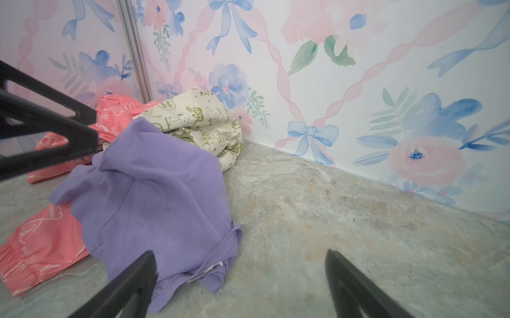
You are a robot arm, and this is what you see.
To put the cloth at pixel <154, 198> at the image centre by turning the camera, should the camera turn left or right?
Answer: left
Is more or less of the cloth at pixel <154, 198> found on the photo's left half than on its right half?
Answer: more
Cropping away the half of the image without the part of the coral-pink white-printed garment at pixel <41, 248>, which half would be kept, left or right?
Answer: left
